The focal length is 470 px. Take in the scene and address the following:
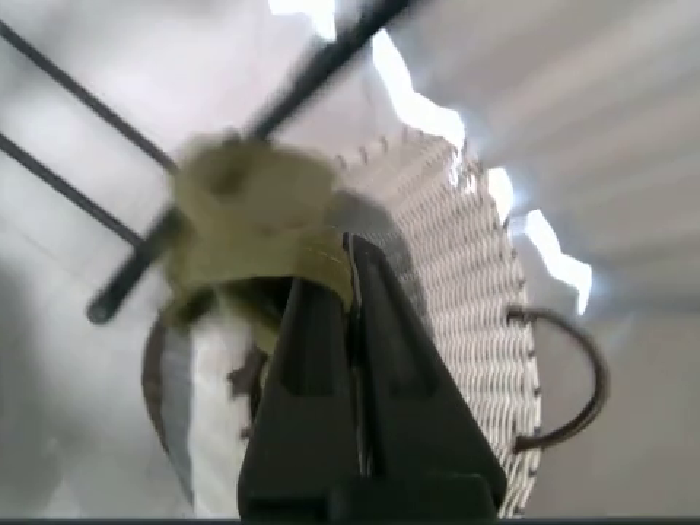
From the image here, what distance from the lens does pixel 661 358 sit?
106.3 cm

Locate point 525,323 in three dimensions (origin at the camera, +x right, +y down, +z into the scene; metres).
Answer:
(0.176, 0.062, 0.501)

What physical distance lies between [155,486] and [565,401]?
0.887 meters

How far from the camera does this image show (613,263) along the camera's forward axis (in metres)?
1.303

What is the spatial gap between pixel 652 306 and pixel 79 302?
4.000ft

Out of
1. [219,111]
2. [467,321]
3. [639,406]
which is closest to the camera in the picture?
[467,321]

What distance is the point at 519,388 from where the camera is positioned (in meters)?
0.489

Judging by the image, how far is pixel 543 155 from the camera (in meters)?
1.127

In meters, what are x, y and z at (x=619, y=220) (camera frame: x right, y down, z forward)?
(0.633, -0.099, 1.188)

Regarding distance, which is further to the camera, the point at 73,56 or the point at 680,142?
the point at 680,142

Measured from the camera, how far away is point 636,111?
96.7cm

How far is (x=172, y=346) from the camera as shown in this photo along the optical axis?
1.728ft

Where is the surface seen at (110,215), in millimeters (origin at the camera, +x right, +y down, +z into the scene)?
(-382, -75, 711)

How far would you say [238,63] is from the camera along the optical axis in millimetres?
909

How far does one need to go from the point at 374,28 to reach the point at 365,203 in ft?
1.012

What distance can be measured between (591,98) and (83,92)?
37.01 inches

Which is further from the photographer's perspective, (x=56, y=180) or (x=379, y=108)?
(x=379, y=108)

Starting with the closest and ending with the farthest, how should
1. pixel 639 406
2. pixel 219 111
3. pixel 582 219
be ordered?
pixel 219 111, pixel 639 406, pixel 582 219

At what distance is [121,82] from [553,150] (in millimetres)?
911

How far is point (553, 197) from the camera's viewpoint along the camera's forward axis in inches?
47.52

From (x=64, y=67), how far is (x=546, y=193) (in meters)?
1.067

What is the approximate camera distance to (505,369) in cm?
51.1

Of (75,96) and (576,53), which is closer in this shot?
(75,96)
